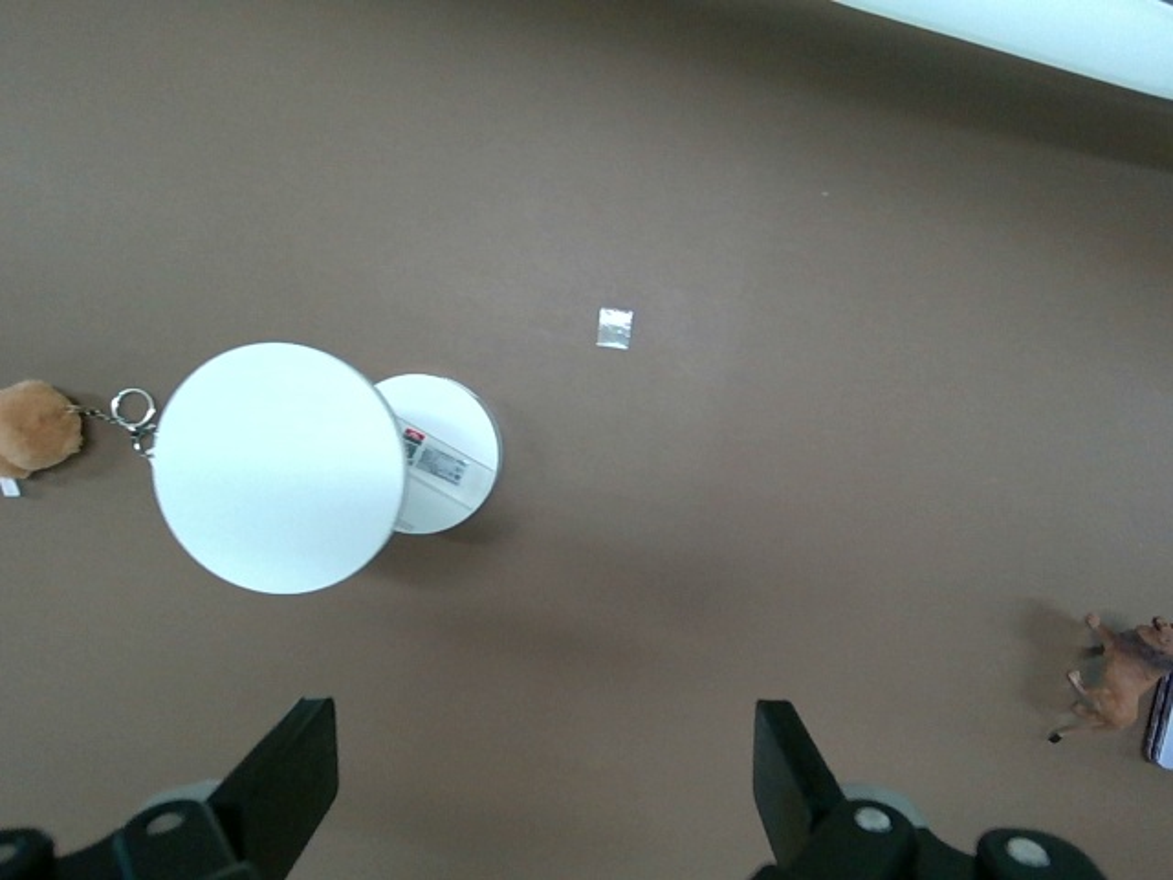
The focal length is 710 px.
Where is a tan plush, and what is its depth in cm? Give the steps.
Position in the image: (39, 422)
Endpoints: (41, 382), (41, 468)
Apparent size = 468 - 382 = 86 px
Actual size ≈ 6.2 cm
Distance from the camera = focal length · actual size / apparent size = 710 · 6.2 / 86 = 51.2 cm
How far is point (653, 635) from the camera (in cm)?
56.6
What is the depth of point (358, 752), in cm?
56.1
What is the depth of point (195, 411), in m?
0.321
